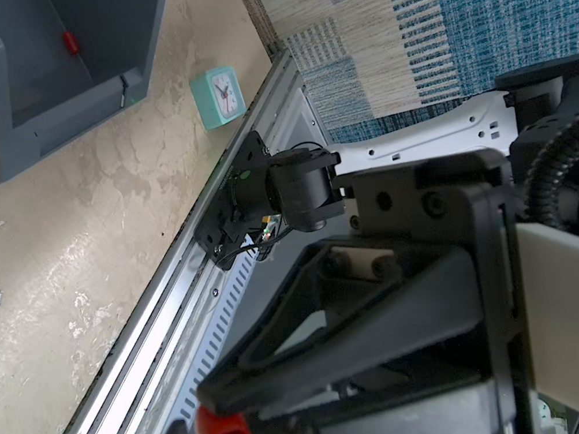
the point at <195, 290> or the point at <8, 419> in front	the point at <8, 419>
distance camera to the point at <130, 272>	36.0 cm
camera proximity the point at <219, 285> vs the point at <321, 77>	the point at <219, 285>
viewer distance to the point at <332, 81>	71.9 cm
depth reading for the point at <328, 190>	43.9 cm
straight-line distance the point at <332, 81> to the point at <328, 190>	34.7 cm
